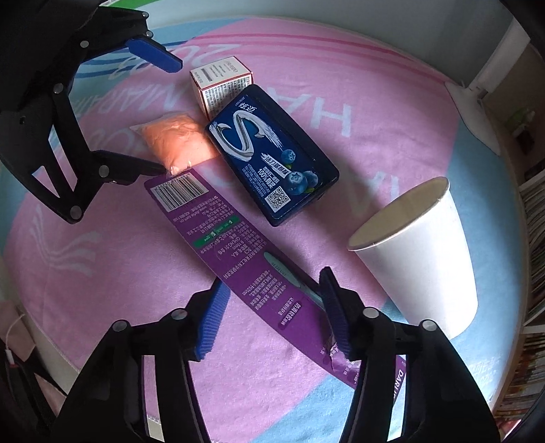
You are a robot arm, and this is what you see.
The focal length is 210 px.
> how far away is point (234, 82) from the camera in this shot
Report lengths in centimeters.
about 13.5 cm
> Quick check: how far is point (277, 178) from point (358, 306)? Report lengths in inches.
about 3.2 in
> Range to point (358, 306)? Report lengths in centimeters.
about 8.1 cm
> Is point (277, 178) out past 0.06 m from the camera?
yep
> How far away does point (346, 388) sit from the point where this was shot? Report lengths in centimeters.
about 10.7 cm
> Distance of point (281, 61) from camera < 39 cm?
yep
